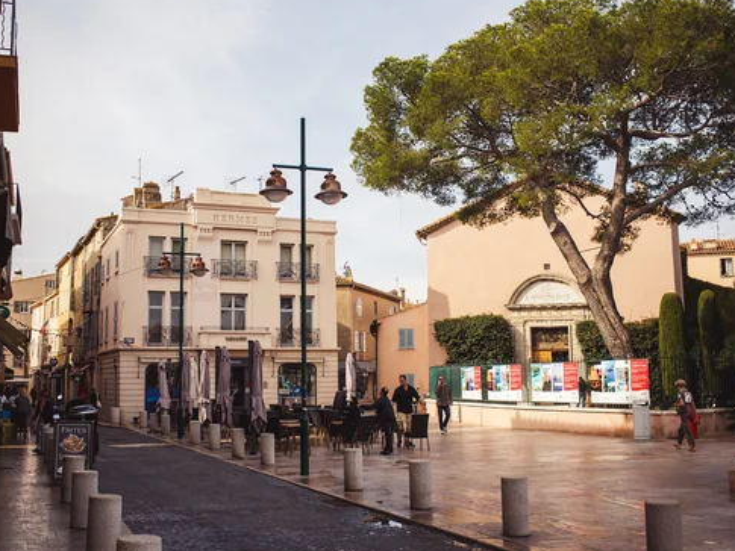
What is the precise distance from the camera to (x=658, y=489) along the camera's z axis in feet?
42.4

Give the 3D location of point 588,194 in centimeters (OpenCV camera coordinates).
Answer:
(749, -274, 2971)

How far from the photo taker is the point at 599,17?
2406 cm

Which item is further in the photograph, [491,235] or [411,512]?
[491,235]

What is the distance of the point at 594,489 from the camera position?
13.1 metres

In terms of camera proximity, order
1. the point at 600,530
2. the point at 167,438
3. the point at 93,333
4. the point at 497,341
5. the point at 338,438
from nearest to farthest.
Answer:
the point at 600,530, the point at 338,438, the point at 167,438, the point at 497,341, the point at 93,333

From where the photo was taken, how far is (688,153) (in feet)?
79.7

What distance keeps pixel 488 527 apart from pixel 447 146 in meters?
17.8

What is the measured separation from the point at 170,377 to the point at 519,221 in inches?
644

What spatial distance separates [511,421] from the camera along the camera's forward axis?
29090 mm

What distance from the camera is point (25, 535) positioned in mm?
9699

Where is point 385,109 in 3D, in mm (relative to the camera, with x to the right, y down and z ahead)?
(579, -5291, 27948)

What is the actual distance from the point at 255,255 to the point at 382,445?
83.6 ft

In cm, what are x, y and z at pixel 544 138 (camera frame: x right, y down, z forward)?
(482, -373, 2387)

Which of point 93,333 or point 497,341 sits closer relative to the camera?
point 497,341

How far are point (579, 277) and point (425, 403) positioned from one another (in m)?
11.1

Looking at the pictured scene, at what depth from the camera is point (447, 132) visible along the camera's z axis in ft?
85.2

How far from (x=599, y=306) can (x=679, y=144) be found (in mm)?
5081

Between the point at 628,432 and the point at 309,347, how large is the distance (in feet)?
78.6

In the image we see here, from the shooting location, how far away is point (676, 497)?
476 inches

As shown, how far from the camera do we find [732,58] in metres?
23.0

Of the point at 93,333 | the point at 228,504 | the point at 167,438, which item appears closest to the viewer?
the point at 228,504

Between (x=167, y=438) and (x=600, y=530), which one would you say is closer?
(x=600, y=530)
